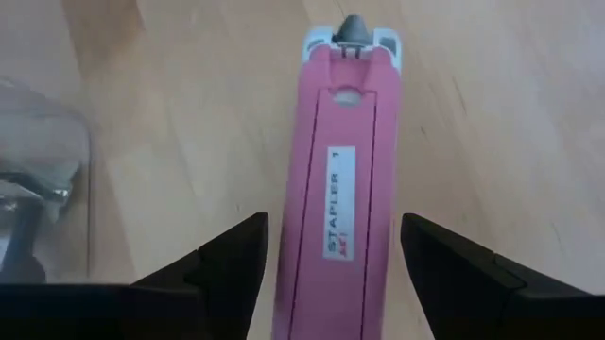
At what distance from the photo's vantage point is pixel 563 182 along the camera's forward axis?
0.482ft

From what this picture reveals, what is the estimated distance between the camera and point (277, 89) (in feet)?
0.55

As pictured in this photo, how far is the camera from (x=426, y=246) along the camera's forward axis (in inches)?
3.39

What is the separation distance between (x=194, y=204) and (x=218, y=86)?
6.8 centimetres

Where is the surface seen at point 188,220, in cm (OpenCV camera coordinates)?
(-6.4, 2.6, 16.9)

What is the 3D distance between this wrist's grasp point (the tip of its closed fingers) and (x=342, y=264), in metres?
0.02

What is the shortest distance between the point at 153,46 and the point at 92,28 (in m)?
0.04

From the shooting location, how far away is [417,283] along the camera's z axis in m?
0.09

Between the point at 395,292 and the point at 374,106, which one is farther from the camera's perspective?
the point at 395,292

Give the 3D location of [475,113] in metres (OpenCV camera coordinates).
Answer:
(0.087, -0.030, 0.155)

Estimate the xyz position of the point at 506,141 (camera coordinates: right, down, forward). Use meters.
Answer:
(0.100, -0.016, 0.152)

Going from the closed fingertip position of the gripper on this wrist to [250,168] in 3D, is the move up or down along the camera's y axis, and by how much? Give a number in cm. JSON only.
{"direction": "up", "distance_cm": 2.1}

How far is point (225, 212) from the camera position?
167 millimetres

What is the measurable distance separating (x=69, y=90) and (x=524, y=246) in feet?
0.88

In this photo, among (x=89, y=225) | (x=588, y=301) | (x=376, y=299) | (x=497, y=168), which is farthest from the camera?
(x=89, y=225)

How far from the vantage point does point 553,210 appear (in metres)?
0.15

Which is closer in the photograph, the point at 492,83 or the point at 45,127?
the point at 492,83

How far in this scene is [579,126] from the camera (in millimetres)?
148

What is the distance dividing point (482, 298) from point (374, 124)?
0.192 ft

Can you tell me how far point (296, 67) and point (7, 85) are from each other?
0.598ft

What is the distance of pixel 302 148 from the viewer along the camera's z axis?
102 mm

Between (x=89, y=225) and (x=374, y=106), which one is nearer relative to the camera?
(x=374, y=106)

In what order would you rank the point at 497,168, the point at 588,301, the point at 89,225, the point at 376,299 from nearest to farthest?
the point at 588,301, the point at 376,299, the point at 497,168, the point at 89,225

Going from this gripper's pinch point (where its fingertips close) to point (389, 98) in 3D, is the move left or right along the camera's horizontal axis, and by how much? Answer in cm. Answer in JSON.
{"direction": "right", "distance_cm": 1.8}

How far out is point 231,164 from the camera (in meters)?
0.17

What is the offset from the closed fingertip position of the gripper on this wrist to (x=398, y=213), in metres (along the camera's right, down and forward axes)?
(0.037, 0.002, 0.046)
